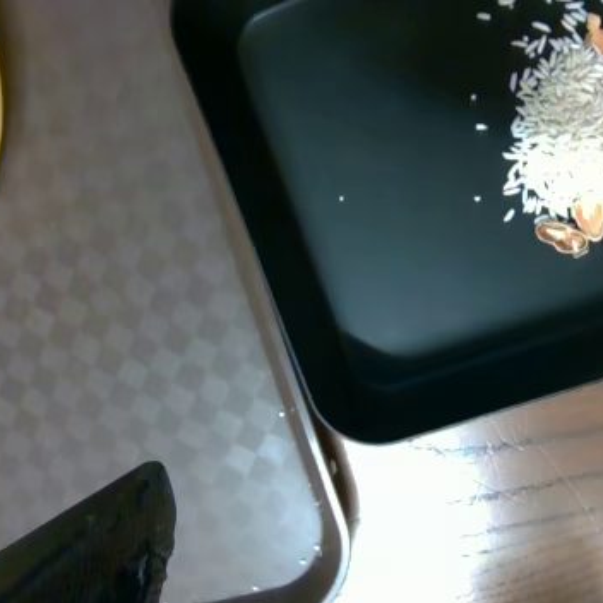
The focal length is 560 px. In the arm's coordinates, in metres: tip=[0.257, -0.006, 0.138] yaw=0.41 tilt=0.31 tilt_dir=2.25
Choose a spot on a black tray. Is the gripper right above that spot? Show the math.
Black tray: at (449, 322)
Going straight down, the gripper lands at: (416, 343)
Offset right in the image: about 0.014 m
Offset up in the image: about 0.010 m
Image right, in the arm's axes = (cos(yaw), sin(yaw)) = (cos(0.41), sin(0.41)) = (0.917, 0.399)
Image up, in the arm's axes = (-sin(yaw), cos(yaw)) = (-0.399, 0.917)
Move = offset right * image right + offset up * image up = 0.014 * (0.917, 0.399) + 0.010 * (-0.399, 0.917) = (0.009, 0.015) m
New position = tip + move = (0.257, -0.006) + (0.009, 0.015) = (0.266, 0.009) m
Distance to move = sqrt(0.009^2 + 0.015^2) = 0.017 m
Lined up (within 0.02 m)? 0.017 < 0.02, so yes
